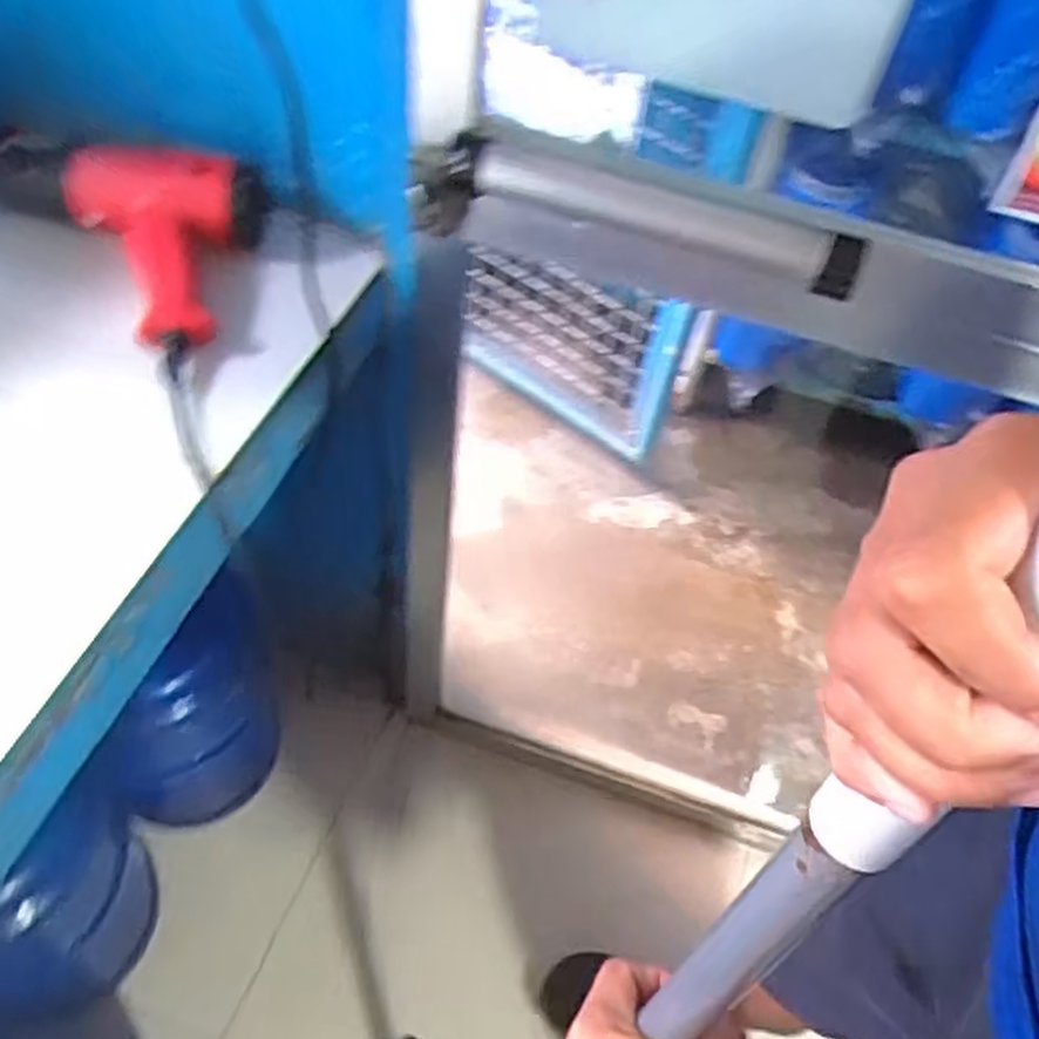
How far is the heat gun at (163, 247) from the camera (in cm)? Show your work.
Edges: (66, 208), (266, 208)
Physical span ≈ 16.6 cm
Apparent span = 266 − 66 = 200 px
Focal length ≈ 900 px
Depth = focal length × physical span ÷ apparent span = 900 × 16.6 ÷ 200 = 74.7 cm
